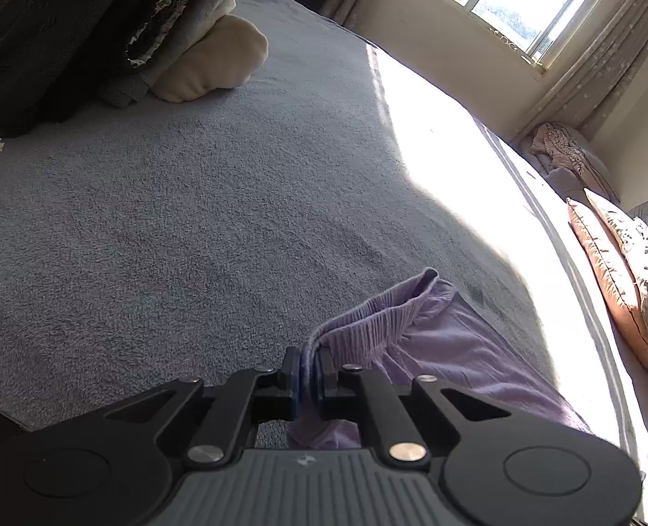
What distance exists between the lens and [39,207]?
18.0 centimetres

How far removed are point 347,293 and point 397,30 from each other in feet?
7.802

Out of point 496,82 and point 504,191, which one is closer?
point 504,191

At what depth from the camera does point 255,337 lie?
0.692ft

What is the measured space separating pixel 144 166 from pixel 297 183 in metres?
0.150

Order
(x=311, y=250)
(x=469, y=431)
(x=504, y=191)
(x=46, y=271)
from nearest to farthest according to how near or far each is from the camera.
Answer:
(x=469, y=431) → (x=46, y=271) → (x=311, y=250) → (x=504, y=191)

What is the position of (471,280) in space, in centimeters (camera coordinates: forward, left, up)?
(39.1, -17.9, -2.1)

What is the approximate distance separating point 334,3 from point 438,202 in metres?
2.144

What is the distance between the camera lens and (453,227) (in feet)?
1.485

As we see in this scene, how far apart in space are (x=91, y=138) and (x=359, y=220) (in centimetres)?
27.4

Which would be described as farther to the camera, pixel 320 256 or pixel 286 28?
pixel 286 28

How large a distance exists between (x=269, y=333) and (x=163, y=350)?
0.070 m

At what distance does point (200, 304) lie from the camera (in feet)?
0.675

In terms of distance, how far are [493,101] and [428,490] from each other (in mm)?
2601

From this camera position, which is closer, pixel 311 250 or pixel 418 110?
pixel 311 250

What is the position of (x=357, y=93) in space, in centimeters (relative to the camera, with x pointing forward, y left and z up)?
(65.2, -7.4, 35.3)

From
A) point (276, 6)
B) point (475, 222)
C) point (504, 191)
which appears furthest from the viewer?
point (276, 6)

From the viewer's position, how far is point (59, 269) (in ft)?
0.542

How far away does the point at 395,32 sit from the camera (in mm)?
1949

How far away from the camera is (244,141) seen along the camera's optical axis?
0.343 meters

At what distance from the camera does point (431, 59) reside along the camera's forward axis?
2000 mm

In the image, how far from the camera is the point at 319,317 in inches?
9.71

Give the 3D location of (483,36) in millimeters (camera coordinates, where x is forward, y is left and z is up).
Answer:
(1788, -1117, 1552)
